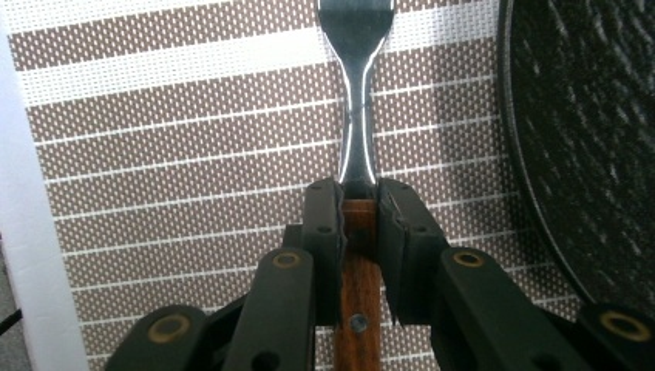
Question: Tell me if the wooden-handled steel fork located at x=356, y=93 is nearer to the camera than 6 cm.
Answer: No.

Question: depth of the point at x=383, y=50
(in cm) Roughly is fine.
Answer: 10 cm.

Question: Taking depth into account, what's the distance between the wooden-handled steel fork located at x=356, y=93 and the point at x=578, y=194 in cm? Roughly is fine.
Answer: 7 cm.

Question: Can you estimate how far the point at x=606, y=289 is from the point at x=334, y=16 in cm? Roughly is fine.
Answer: 11 cm.

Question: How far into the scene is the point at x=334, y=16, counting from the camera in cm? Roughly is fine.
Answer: 9 cm.

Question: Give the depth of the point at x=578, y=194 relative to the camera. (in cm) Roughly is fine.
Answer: 9 cm.

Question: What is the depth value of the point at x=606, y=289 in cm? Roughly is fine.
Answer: 9 cm.

